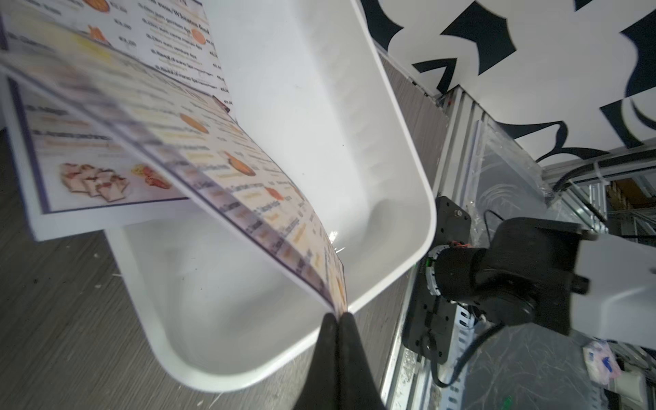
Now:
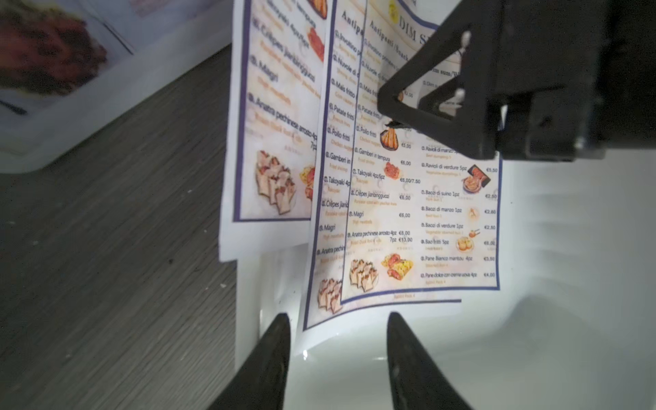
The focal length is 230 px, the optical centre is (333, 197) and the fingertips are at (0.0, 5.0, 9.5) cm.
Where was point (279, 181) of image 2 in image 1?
[100, 179]
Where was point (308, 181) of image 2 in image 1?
[146, 174]
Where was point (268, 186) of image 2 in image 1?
[83, 185]
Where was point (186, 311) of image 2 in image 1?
[64, 317]
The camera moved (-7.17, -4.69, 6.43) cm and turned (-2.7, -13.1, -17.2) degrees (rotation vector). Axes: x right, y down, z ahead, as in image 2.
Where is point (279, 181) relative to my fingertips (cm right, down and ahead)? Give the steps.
Same point in image 1: (100, 179)
Lens distortion: small
Without the rotation = (100, 179) rotated by (2.7, 13.1, 17.2) degrees = (199, 122)
Parallax in x = 199 - 279 = -80 px
Pixels from centre = 199 - 333 = -134 px
Depth = (focal length × move right - pixels from centre × move ahead) / parallax = (230 × (-7.17) - (-134) × 6.43) / (-80) = (-1649.1 - (-861.62)) / (-80) = -787.48 / (-80) = 9.8 cm
Right of the camera = (x - centre x) × depth / focal length = (279 - 333) × 9.8 / 230 = -2.3 cm
Down from the camera = (y - centre y) × depth / focal length = (181 - 197) × 9.8 / 230 = -0.7 cm
Offset = (right, down, depth) - fingertips = (-2.3, -0.7, 9.8) - (0.0, 5.0, 9.5) = (-2.3, -5.7, 0.3) cm
Between the fingers? no
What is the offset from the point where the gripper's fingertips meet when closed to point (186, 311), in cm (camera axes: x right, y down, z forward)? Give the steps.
Same point in image 1: (64, 317)
Lens distortion: small
Without the rotation = (64, 317) rotated by (2.7, 13.1, 17.2) degrees = (150, 222)
Parallax in y = 222 - 311 = -89 px
Pixels from centre = 222 - 197 = 25 px
Depth = (focal length × move down - pixels from centre × move ahead) / parallax = (230 × (-4.69) - 25 × 6.43) / (-89) = (-1078.7 - 160.75) / (-89) = -1239.45 / (-89) = 13.9 cm
Right of the camera ≈ -9.0 cm
Down from the camera ≈ 6.5 cm
Offset = (right, down, depth) - fingertips = (-9.0, 6.5, 13.9) - (0.0, 5.0, 9.5) = (-9.0, 1.5, 4.4) cm
Between the fingers? no
